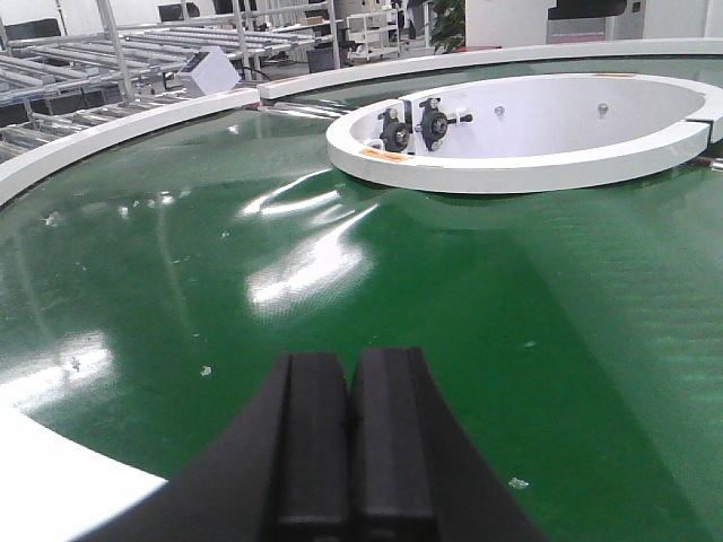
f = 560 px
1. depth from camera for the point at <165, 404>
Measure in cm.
36.8 centimeters or so.
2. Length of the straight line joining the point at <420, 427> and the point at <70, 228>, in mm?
Just about 715 millimeters.
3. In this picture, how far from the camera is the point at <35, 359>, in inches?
About 17.1 inches.
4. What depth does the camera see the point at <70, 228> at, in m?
It's about 0.706 meters away.
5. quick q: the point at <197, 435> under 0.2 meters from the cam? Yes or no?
No.
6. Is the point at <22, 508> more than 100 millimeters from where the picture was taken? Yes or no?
Yes.
